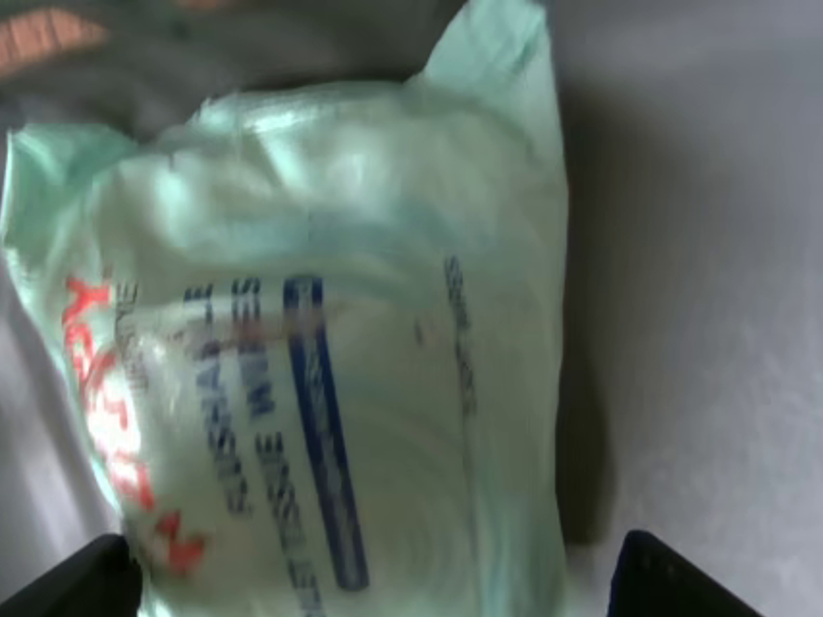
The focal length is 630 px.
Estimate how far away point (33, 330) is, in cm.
11.5
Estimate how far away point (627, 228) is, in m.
0.08
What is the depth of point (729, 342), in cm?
8.5
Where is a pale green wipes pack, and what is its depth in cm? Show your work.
Position in the image: (286, 268)
Endpoints: (58, 359), (559, 346)
Size in the image = sqrt((559 - 58)^2 + (359 - 346)^2) = 501 px
Physical size ≈ 6.1 cm
Distance = focal length * physical size / size in the image = 630 * 6.1 / 501 = 7.7 cm
